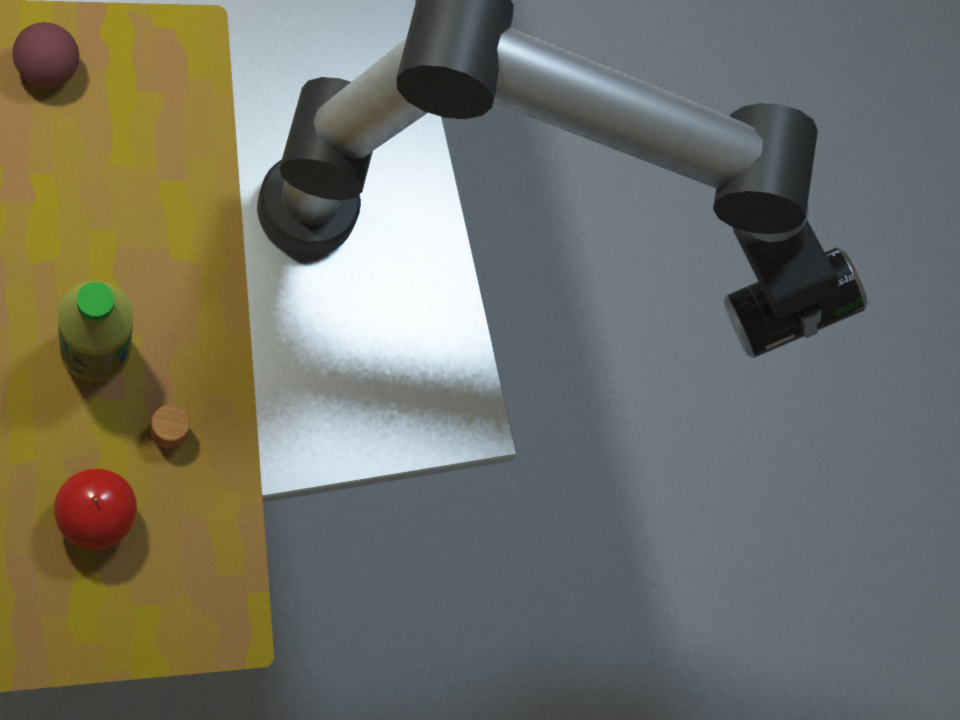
The ball has a width of 0.06 m.
To grasp the cylinder located at (170, 426), the gripper must open about 0.03 m.
The distance between the lens and the bottle is 1.23 m.
